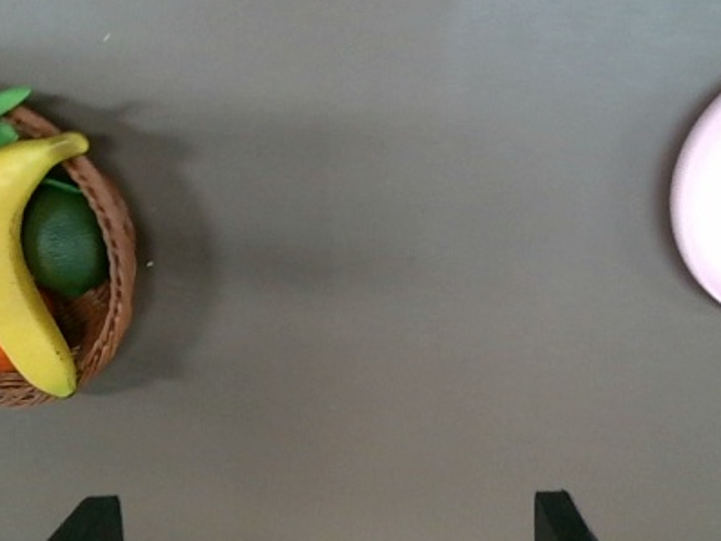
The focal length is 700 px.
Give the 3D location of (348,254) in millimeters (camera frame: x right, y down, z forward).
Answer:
(-9, -13, 548)

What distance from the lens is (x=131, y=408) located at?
0.620 meters

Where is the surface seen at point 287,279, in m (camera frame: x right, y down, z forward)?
(-0.058, 0.007, 0.562)

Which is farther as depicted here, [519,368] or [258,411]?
[258,411]

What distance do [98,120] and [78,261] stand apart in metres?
0.120

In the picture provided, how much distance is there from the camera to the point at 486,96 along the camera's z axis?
498 mm

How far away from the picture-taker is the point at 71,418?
24.92 inches

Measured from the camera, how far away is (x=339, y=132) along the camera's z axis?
52.2cm

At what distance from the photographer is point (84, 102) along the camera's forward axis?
545 millimetres

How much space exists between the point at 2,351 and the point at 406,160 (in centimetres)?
33.3

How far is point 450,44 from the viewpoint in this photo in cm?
49.2

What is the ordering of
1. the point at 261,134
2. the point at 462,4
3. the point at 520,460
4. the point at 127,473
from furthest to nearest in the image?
the point at 127,473
the point at 520,460
the point at 261,134
the point at 462,4

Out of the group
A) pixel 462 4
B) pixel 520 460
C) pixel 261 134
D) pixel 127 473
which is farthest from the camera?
pixel 127 473

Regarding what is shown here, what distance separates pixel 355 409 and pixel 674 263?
275mm

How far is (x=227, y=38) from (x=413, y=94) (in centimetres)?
14.4

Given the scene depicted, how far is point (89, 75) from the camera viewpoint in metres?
0.538

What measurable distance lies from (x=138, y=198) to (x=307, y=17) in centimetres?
19.6

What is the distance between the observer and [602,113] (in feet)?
1.604

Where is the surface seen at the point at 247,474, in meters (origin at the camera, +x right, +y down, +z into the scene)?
(-0.099, 0.179, 0.620)

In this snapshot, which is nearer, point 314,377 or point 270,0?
point 270,0

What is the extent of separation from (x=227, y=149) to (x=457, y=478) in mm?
328

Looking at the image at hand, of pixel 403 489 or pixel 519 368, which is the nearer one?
pixel 519 368

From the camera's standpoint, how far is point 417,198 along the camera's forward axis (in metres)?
0.527
